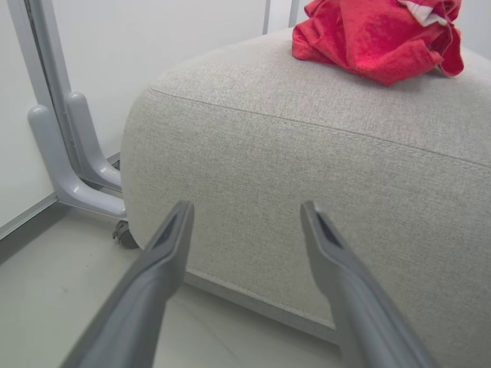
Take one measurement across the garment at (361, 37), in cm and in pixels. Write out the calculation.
Physical size ≈ 17.0 cm
Edges: (293, 37), (459, 37)
Size in the image = 459 − 293 = 166 px
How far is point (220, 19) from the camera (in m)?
0.944
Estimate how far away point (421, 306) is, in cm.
25.7
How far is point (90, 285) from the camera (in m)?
0.469
